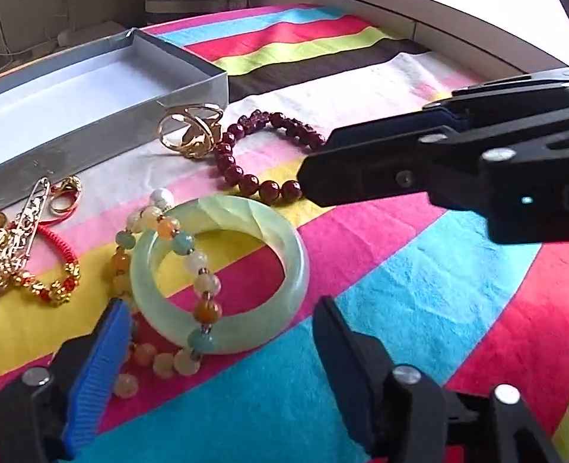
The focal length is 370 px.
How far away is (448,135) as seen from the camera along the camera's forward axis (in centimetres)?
9.9

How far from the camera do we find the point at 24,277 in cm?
14.6

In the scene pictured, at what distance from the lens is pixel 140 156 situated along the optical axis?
224 mm

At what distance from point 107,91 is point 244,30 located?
0.709ft

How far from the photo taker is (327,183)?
0.124 m

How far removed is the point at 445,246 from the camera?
194 millimetres

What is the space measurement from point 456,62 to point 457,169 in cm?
42.1

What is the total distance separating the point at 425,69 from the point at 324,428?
373mm

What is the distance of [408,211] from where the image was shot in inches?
8.29

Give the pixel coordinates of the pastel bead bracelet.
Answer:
[164, 233]

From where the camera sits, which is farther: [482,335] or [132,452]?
[482,335]

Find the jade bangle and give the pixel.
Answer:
[277,257]

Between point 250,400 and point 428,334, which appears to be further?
point 428,334

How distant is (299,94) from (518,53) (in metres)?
0.296

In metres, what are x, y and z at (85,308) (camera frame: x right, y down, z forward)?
(-0.089, 0.036, 0.147)

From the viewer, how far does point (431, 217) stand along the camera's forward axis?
20.9 cm

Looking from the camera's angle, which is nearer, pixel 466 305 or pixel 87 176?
pixel 466 305

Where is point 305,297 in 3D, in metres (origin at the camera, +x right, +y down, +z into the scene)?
(0.010, 0.030, 0.166)

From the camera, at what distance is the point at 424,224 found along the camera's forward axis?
204 millimetres
